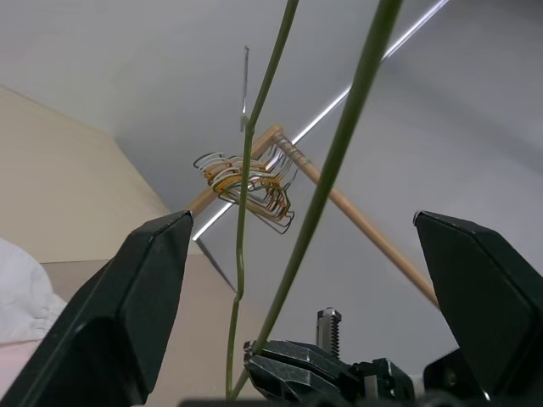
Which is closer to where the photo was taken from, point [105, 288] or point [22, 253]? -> point [105, 288]
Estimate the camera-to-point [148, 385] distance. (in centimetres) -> 7.1 centimeters
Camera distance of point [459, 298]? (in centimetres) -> 8.2 centimeters
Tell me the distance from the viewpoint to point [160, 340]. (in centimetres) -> 7.7 centimeters
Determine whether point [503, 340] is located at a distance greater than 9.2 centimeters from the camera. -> no
